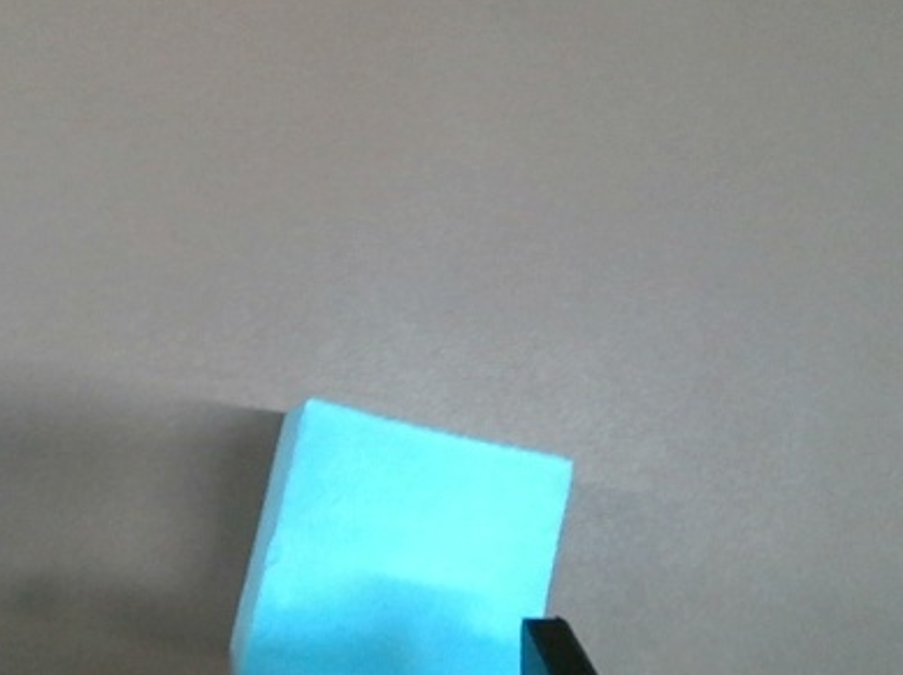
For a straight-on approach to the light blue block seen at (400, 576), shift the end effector 1 inch right and 0 inches up.
